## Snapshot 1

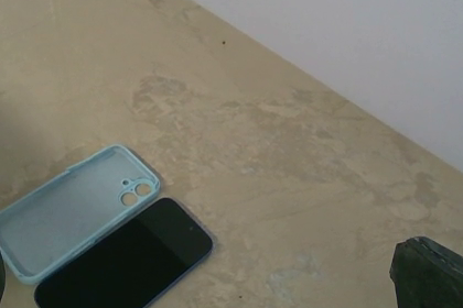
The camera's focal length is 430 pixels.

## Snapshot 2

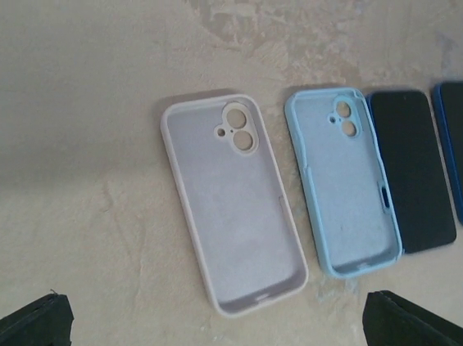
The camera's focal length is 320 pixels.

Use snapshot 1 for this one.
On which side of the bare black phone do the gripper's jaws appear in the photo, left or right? right
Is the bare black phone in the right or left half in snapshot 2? right
